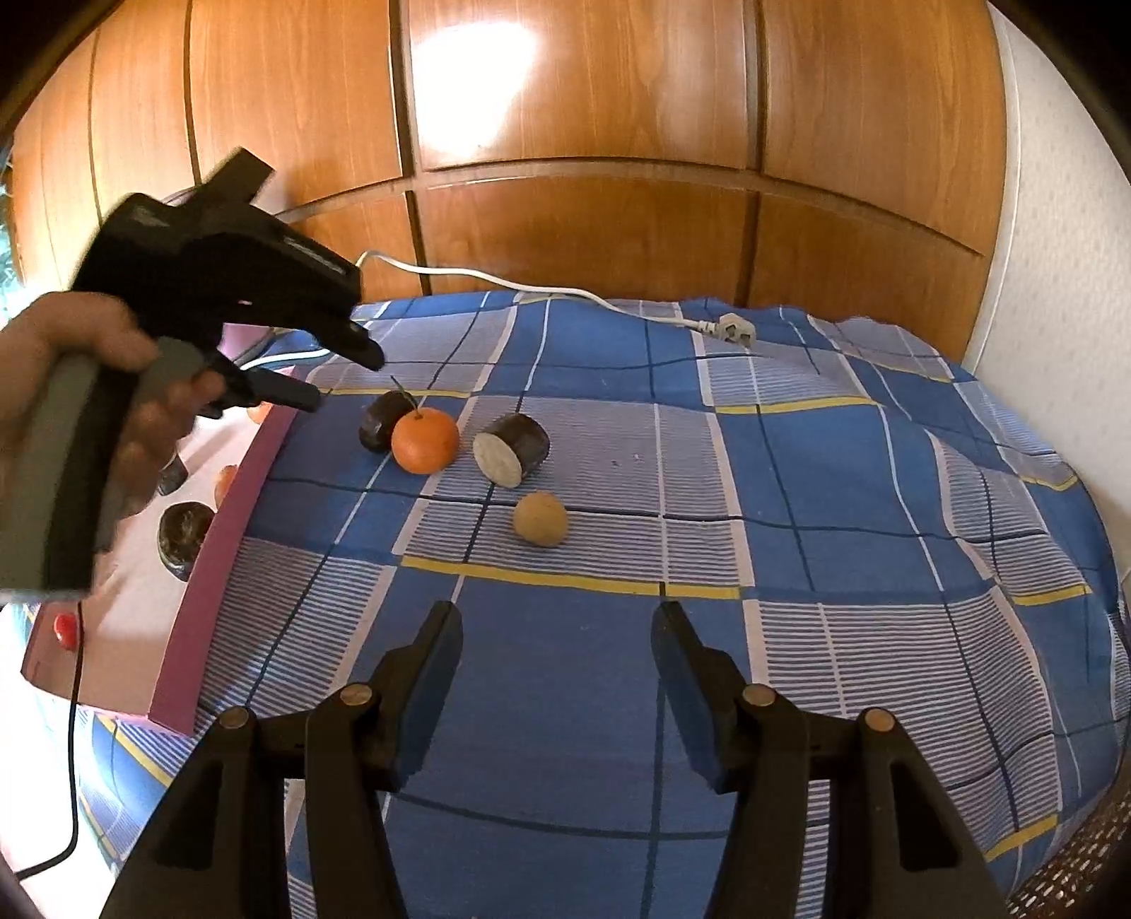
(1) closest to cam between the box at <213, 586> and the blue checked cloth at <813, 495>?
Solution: the box
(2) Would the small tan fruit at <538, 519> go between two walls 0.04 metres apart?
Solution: yes
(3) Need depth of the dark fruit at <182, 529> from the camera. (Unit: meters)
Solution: approximately 0.177 metres
